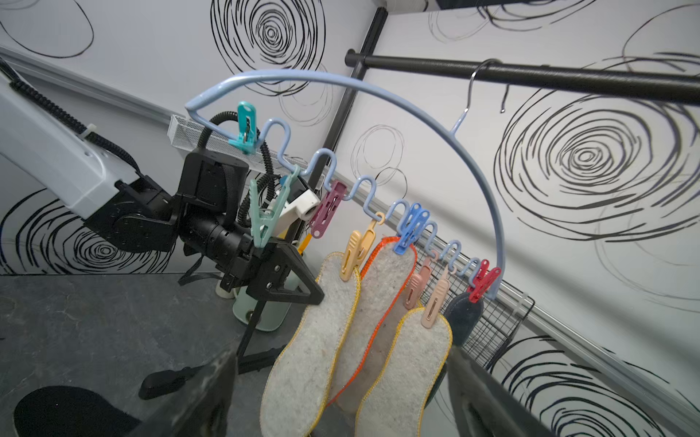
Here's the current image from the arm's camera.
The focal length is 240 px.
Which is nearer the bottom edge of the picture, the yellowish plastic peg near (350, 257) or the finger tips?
The finger tips.
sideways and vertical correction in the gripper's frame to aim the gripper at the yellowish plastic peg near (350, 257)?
Right: 0.7 cm, down: 6.8 cm.
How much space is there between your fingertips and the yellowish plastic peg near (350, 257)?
About 17.3 cm.
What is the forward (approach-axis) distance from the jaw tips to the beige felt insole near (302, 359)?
About 11.4 cm.
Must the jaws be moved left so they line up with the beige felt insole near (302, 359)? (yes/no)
Yes.
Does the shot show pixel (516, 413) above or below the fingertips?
Below.
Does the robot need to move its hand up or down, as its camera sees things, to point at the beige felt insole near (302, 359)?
Down.
